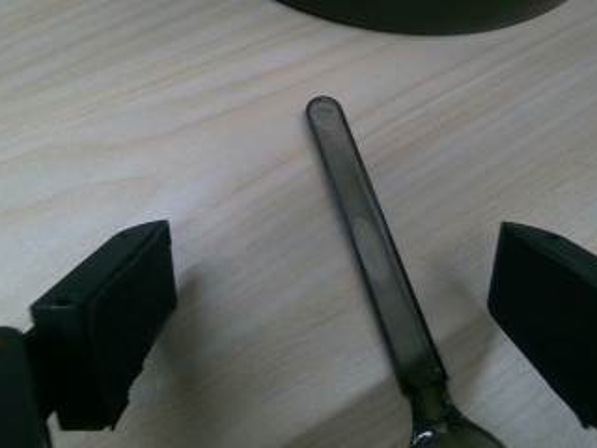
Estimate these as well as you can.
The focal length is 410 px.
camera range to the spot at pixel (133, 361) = 70 mm
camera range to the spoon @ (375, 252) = 107 mm
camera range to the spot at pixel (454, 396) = 95 mm
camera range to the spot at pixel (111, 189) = 114 mm
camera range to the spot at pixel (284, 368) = 96 mm
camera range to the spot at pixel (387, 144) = 124 mm
